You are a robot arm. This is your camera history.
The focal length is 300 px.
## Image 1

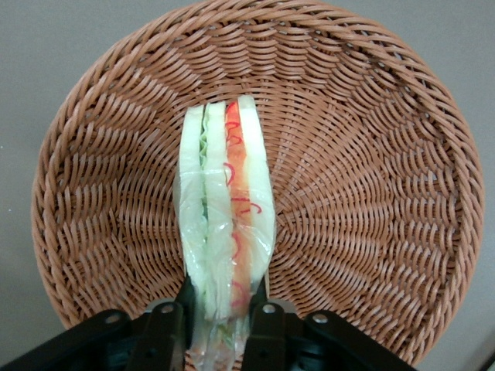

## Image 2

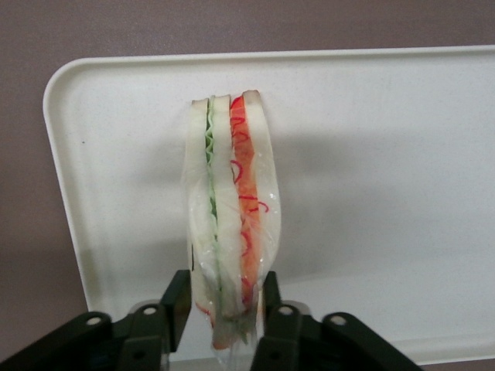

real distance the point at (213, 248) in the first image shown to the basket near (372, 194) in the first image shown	0.149 metres
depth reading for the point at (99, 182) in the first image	0.215 metres
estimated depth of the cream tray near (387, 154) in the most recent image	0.228 metres
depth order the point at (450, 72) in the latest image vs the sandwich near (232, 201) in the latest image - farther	the point at (450, 72) in the latest image
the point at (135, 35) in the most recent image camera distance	0.194 metres
